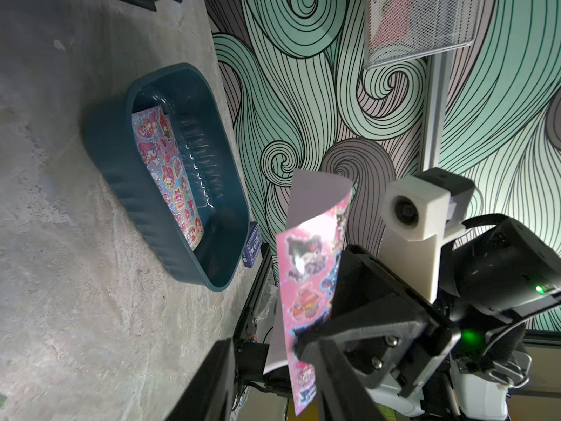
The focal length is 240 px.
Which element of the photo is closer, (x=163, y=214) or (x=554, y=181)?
(x=163, y=214)

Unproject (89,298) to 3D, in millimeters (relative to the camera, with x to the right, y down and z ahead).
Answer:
(-172, 74, 207)

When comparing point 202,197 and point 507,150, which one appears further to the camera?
point 507,150

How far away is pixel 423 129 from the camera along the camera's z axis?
1.656 feet

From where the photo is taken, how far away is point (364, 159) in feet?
1.866

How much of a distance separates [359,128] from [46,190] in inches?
21.05

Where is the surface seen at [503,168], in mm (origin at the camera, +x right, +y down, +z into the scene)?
(478, -84, 517)

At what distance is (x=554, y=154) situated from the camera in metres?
0.488

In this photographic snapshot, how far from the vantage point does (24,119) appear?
170 millimetres

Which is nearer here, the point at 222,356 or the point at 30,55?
the point at 222,356

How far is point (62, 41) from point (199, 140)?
156mm

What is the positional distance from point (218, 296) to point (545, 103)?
0.695 m

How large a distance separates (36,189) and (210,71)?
0.352 meters

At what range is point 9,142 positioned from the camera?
161 millimetres

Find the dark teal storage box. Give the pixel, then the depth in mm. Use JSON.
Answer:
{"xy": [117, 174], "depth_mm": 214}

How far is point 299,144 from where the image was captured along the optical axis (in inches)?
22.79

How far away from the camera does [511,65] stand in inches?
17.49

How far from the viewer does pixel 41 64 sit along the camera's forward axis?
18.3 cm
